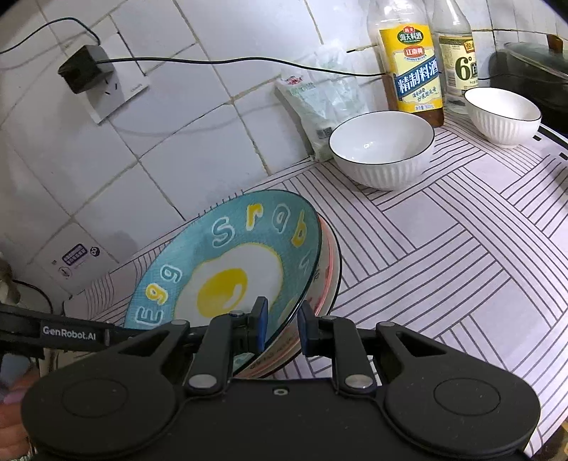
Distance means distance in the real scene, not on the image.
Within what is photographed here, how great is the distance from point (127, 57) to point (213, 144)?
0.175 metres

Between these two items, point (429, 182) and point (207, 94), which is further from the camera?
point (207, 94)

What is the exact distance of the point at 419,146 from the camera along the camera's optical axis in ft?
0.828

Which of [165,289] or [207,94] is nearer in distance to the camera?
[165,289]

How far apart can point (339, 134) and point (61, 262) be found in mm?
494

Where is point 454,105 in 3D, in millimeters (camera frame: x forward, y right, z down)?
(316, 283, -228)

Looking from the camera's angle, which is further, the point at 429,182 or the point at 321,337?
the point at 429,182

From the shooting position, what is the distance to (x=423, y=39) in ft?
0.733

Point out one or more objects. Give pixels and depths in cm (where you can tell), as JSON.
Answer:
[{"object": "white pink-rimmed plate", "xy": [328, 270]}, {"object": "striped counter", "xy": [444, 255], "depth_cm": 19.5}]

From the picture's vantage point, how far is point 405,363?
61 mm

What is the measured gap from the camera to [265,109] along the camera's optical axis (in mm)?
325

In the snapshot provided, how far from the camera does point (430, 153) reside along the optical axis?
0.214m

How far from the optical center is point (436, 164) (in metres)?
0.269

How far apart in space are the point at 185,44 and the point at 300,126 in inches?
7.79

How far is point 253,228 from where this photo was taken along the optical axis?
0.732ft

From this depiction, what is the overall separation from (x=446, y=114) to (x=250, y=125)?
0.321 metres

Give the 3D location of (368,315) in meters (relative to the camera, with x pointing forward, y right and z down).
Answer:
(0.192, 0.068, 0.055)

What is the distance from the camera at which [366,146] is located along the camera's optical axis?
28.9 centimetres
